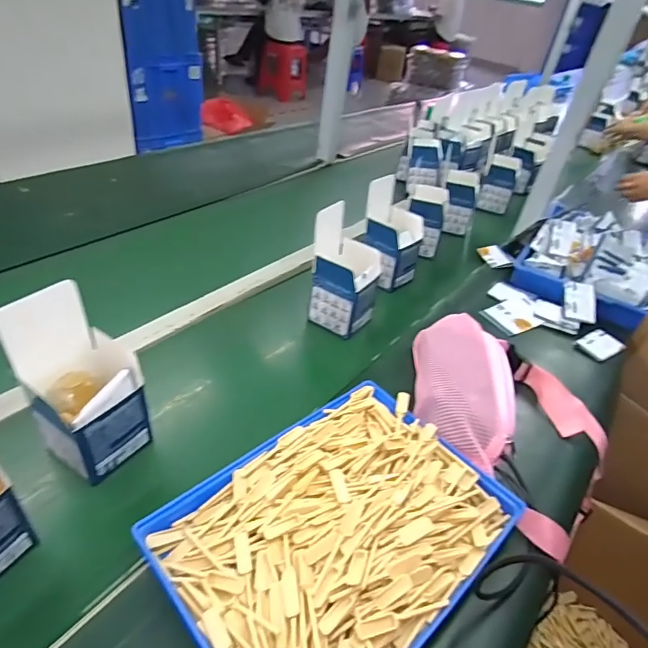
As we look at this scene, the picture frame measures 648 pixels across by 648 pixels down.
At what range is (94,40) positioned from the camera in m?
2.01

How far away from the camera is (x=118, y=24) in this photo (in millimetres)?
2031

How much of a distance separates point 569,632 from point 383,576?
0.61 metres

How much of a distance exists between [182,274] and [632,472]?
1242 mm

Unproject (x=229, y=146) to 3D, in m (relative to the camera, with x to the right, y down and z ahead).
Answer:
(-0.263, -0.492, 1.299)

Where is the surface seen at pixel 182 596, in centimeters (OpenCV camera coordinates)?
(-11.9, 22.9, 38.6)

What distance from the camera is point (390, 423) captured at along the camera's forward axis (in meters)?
0.54

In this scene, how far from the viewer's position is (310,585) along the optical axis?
1.273ft

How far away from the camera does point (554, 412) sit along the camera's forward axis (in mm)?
633

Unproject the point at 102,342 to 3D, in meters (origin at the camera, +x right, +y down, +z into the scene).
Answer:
(-0.249, 0.021, 0.525)

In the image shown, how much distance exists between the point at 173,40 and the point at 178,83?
0.599ft

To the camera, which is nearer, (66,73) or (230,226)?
(230,226)

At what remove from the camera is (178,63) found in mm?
2270

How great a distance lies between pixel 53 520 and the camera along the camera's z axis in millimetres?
456

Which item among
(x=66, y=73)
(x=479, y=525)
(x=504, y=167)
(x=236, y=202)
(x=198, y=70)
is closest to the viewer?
(x=479, y=525)

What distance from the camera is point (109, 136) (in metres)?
2.24

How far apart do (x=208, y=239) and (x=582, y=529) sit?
3.886 ft

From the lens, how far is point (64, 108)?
2053mm

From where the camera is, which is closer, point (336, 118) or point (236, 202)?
point (336, 118)

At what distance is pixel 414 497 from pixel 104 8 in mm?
2341

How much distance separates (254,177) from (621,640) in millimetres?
1346

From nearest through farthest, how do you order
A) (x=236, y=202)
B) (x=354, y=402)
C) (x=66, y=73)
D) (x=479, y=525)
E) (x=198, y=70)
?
(x=479, y=525), (x=354, y=402), (x=236, y=202), (x=66, y=73), (x=198, y=70)
